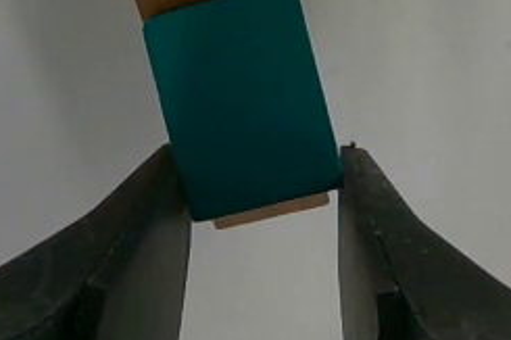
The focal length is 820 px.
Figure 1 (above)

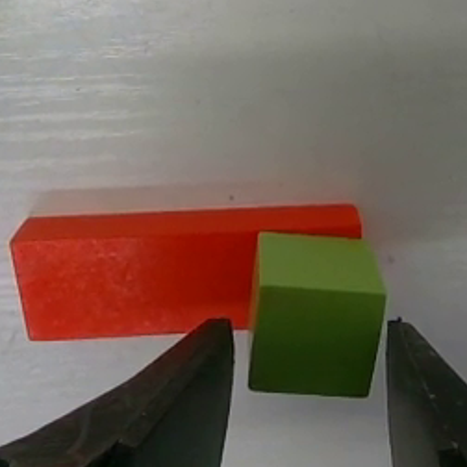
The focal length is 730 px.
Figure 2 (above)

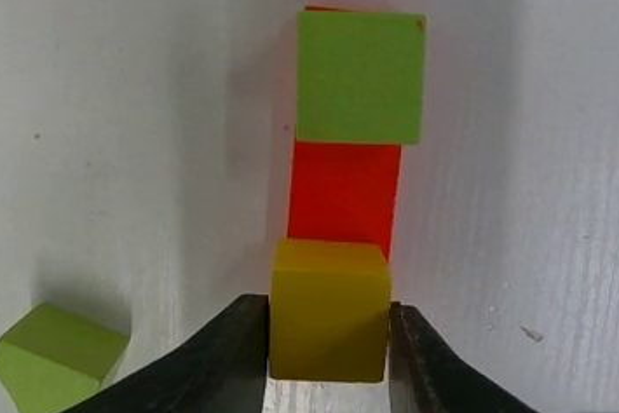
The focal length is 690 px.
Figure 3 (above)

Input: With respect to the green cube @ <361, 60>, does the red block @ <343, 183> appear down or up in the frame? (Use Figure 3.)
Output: down
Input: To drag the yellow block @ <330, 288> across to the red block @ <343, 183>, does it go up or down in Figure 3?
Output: up
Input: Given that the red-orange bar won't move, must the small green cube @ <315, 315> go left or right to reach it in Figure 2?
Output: left
